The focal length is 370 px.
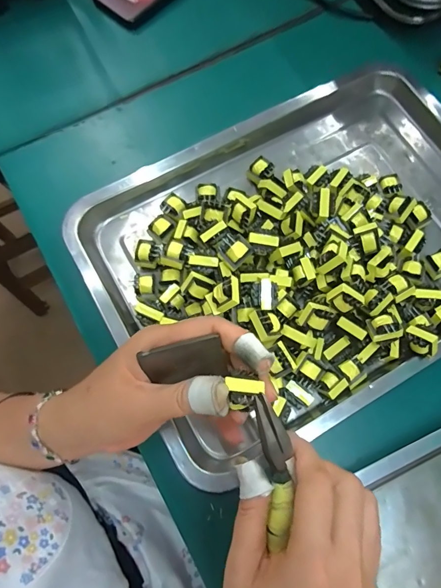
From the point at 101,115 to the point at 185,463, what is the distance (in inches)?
14.94

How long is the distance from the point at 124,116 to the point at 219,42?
0.473ft

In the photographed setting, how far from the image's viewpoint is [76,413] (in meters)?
0.233

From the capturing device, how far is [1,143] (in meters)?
0.450

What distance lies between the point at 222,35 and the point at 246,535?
0.521 meters

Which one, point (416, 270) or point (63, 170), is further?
point (63, 170)

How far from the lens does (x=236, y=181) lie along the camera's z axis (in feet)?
1.331

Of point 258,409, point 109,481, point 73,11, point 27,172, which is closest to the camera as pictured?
point 258,409

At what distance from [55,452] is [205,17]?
505 millimetres

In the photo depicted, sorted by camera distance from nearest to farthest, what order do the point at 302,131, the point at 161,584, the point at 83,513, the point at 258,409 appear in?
1. the point at 258,409
2. the point at 83,513
3. the point at 161,584
4. the point at 302,131

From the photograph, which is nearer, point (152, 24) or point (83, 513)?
point (83, 513)

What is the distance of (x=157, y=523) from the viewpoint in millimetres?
347

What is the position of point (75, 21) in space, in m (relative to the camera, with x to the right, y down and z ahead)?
(-0.170, -0.327, 0.516)

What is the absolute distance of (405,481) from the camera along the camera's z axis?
0.884 feet

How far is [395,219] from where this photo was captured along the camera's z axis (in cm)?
34.0

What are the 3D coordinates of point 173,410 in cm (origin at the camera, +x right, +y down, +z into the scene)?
(-2.5, 6.7, 20.8)

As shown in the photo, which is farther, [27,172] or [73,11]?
[73,11]

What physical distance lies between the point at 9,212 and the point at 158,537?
1287 millimetres

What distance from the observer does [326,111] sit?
407 millimetres

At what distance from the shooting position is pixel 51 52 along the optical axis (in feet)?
1.663

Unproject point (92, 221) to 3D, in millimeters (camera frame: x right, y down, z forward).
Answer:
(-117, -65, 377)

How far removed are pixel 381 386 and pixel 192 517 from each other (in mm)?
186

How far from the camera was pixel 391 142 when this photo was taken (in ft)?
1.286
